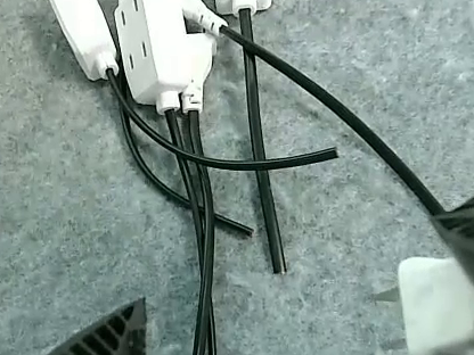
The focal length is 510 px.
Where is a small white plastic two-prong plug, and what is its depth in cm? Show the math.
Position in the image: (201, 44)
Edges: (195, 110), (202, 33)
Apparent span = sqrt((202 - 195)^2 + (110 - 33)^2) = 77 px
True span ≈ 3.7 cm
Distance = focal length * true span / apparent span = 510 * 3.7 / 77 = 24.5 cm
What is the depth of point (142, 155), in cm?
24.0
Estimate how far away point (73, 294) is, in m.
0.223
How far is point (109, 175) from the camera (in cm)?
23.9
